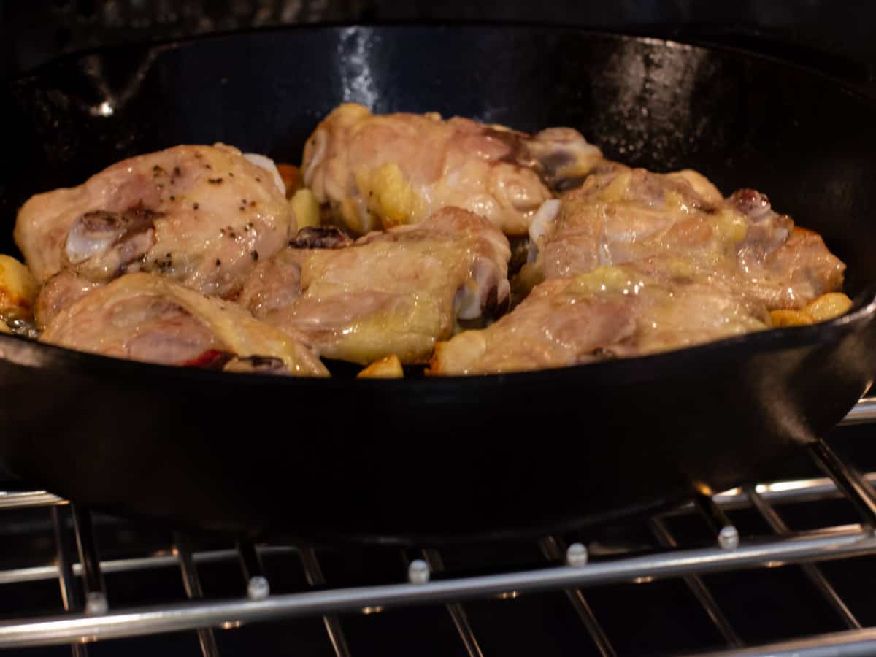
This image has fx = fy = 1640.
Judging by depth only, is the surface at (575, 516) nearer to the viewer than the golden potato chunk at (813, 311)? Yes.
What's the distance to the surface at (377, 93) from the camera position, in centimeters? 70.7
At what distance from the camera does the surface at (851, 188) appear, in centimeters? 59.8
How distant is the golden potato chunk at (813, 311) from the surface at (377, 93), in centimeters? 23.9
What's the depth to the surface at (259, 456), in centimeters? 44.1
